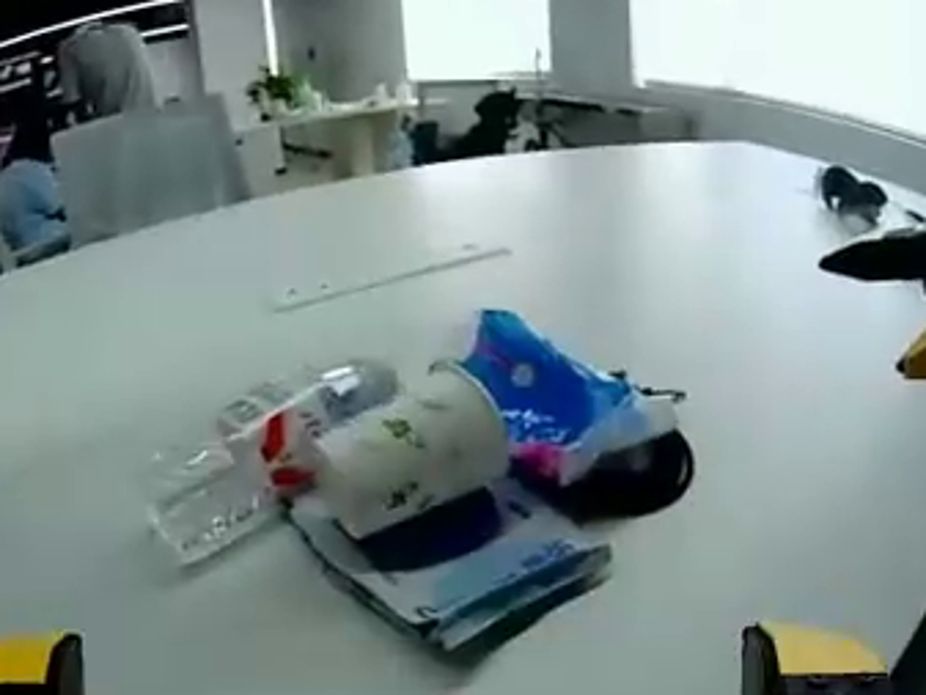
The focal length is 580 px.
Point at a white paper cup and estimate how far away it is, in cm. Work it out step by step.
Location: (427, 446)
Edges: (383, 408), (441, 504)
Size in the image = √((441 - 383)² + (504 - 408)²) = 112 px
Physical size ≈ 5.3 cm
Distance = focal length × physical size / size in the image = 580 × 5.3 / 112 = 27.4 cm
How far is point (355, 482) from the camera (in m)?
0.259
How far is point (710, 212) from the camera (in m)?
0.812
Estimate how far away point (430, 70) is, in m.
4.005
